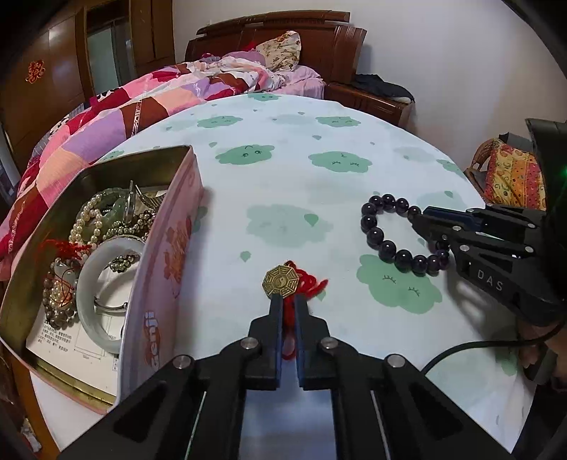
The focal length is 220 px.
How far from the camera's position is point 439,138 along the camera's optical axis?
1193mm

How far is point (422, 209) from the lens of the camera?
183 mm

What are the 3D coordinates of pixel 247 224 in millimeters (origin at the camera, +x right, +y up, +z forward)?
(-30, 15, 167)

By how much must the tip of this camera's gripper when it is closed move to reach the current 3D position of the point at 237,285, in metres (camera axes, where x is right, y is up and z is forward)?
(-0.030, 0.009, 0.004)

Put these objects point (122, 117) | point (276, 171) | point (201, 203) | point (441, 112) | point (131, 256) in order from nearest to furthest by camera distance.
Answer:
point (131, 256) → point (201, 203) → point (276, 171) → point (122, 117) → point (441, 112)

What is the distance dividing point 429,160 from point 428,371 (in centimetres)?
26.4

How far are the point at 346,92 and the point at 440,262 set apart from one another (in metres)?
1.392

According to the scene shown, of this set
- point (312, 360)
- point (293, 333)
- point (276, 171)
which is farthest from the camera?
point (276, 171)

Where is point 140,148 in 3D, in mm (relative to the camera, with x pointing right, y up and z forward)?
(-214, 141, 247)

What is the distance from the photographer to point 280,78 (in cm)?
96.2

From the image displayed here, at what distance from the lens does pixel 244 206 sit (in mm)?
178

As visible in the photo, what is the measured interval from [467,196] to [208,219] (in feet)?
0.955

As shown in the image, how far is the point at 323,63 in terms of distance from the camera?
1.106m

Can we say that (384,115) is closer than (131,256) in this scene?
No

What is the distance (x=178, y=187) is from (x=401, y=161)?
250mm

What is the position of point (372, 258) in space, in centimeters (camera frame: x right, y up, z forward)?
(6.3, -1.1, 14.9)

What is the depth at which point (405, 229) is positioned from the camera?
16.7 cm

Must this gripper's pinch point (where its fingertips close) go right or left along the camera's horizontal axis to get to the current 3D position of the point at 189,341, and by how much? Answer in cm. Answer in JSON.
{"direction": "left", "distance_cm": 5.6}

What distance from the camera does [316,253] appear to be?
151mm

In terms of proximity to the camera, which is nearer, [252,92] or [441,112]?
[252,92]

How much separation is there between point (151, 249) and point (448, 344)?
18.8 cm

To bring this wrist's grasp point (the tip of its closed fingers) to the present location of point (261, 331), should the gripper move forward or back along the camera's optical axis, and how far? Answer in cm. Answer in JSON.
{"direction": "back", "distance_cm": 4.1}

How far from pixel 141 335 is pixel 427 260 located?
184 mm

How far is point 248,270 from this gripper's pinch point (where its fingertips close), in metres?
0.032

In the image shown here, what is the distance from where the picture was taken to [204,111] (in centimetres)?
31.4

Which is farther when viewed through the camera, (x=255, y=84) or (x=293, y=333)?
(x=255, y=84)

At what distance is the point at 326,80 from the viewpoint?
1185 millimetres
